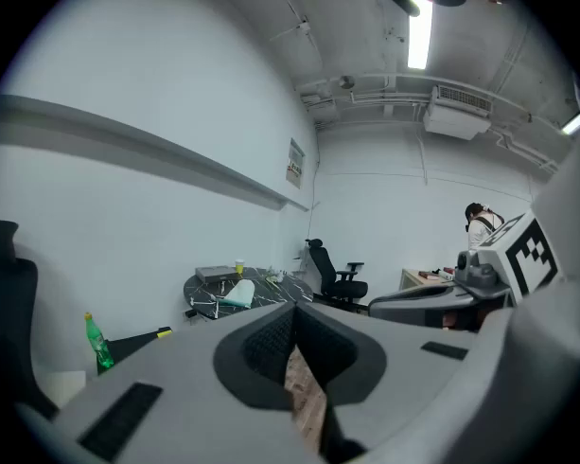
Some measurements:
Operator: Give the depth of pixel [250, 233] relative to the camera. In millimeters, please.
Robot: The depth is 1395 mm.
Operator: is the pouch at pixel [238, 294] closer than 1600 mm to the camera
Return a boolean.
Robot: true
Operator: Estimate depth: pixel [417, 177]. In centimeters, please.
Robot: Close to 165.5 cm.
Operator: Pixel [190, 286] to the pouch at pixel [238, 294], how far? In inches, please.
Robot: ~11.9 in
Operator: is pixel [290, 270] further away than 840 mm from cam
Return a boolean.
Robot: true
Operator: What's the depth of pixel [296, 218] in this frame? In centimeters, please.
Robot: Estimated at 205.9 cm.
